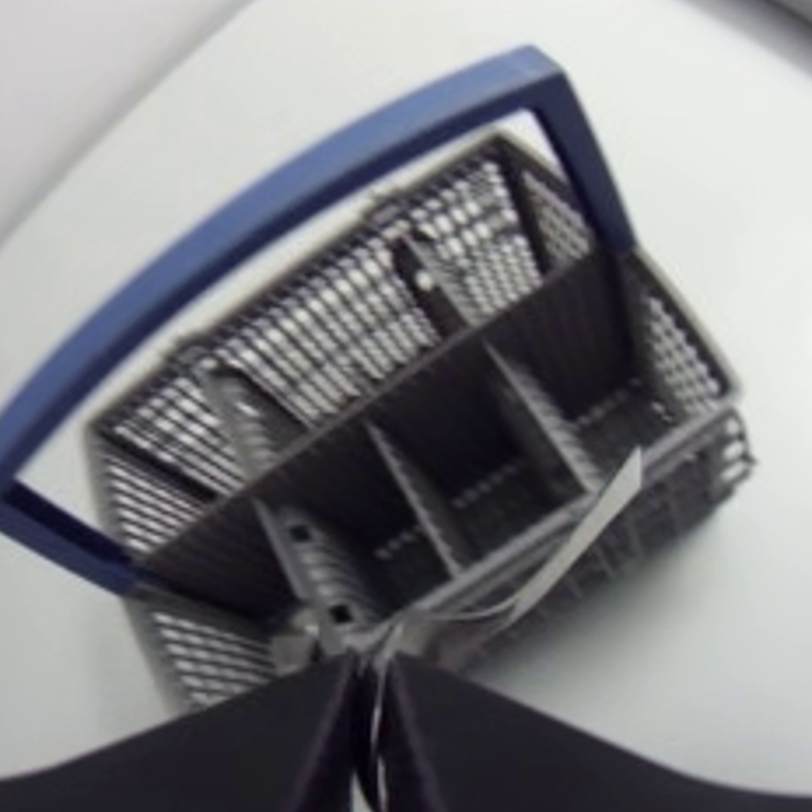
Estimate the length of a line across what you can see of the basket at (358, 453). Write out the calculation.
Actual size ≈ 22.2 cm
Edge pixels: (106, 585), (638, 253)
Size in pixels = √((638 − 106)² + (585 − 253)²) = 627 px
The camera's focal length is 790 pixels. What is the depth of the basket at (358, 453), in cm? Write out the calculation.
Distance from the camera = focal length × actual size ÷ size in pixels = 790 × 22.2 ÷ 627 = 28.0 cm
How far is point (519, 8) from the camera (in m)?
0.475
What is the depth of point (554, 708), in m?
0.325
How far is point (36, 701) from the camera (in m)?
0.434
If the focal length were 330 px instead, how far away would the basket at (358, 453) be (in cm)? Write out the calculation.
Distance from the camera = focal length × actual size ÷ size in pixels = 330 × 22.2 ÷ 627 = 11.7 cm
